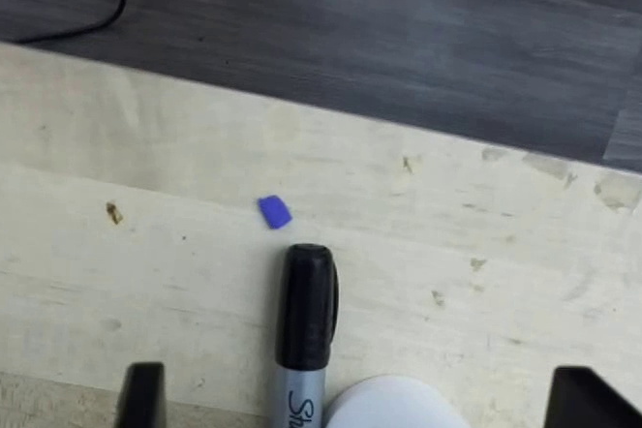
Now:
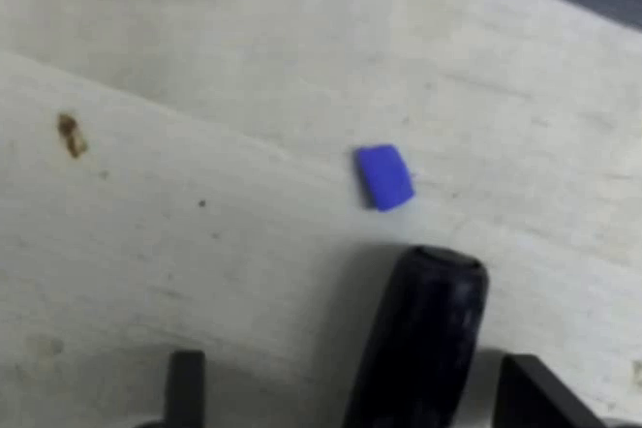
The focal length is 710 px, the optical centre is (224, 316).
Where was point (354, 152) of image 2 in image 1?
[257, 201]
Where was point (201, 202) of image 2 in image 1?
[184, 237]
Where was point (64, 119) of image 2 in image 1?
[109, 205]
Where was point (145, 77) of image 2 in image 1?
[147, 180]
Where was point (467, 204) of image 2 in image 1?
[321, 219]
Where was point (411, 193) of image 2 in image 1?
[290, 217]
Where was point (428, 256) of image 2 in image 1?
[299, 248]
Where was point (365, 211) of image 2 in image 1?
[268, 230]
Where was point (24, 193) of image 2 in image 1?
[93, 245]
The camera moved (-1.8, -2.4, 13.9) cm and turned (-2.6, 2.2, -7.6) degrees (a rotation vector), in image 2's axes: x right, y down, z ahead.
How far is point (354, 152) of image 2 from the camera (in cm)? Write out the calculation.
In image 1: (257, 201)
Lens distortion: small
Without the rotation = (257, 201) rotated by (2.6, -2.2, 7.6) degrees = (247, 172)
Disparity in x = 247 - 354 = -107 px
Pixels from centre = 247 - 224 = 23 px
Depth = (focal length * move right - pixels from centre * move ahead) / disparity = (710 * (-1.8) - 23 * 13.9) / (-107) = (-1278 - 319.7) / (-107) = -1597.7 / (-107) = 14.9 cm
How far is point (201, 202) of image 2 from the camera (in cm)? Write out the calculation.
In image 1: (184, 237)
Lens distortion: small
Without the rotation = (184, 237) rotated by (2.6, -2.2, 7.6) degrees = (169, 198)
Disparity in x = 169 - 201 = -32 px
Pixels from centre = 169 - 224 = -55 px
Depth = (focal length * move right - pixels from centre * move ahead) / disparity = (710 * (-1.8) - (-55) * 13.9) / (-32) = (-1278 - (-764.5)) / (-32) = -513.5 / (-32) = 16.0 cm
